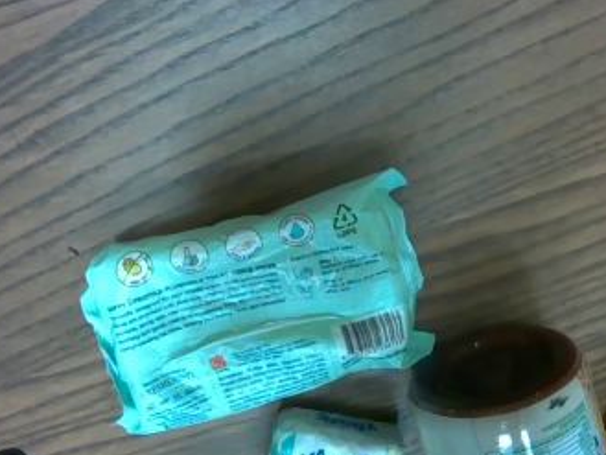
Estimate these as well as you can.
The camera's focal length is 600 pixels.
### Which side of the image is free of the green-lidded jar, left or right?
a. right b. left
b

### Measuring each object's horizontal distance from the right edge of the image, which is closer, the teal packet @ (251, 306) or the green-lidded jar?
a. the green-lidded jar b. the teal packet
a

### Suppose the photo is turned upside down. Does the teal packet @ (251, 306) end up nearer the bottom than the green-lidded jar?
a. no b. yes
b

